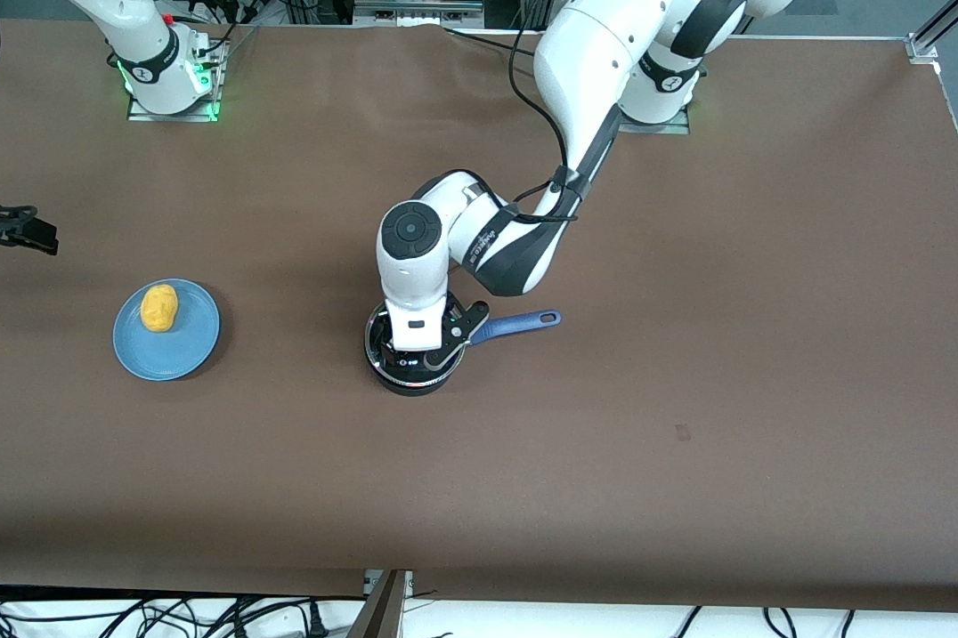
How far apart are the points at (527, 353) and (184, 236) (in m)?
0.71
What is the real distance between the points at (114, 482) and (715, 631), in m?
1.04
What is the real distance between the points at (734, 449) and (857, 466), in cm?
21.5
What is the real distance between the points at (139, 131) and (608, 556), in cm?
124.2
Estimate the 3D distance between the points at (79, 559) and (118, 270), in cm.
52.8
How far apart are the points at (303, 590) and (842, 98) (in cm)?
150.4
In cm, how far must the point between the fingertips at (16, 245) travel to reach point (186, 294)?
38.4
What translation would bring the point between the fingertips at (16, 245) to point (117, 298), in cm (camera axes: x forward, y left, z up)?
37.9, 5.7, -5.4
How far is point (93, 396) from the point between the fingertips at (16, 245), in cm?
40.4
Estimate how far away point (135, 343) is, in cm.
108.8
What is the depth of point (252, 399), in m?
1.06
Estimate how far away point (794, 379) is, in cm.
107.5
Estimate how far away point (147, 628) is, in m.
0.93
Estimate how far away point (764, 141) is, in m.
1.24
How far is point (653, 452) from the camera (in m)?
1.03
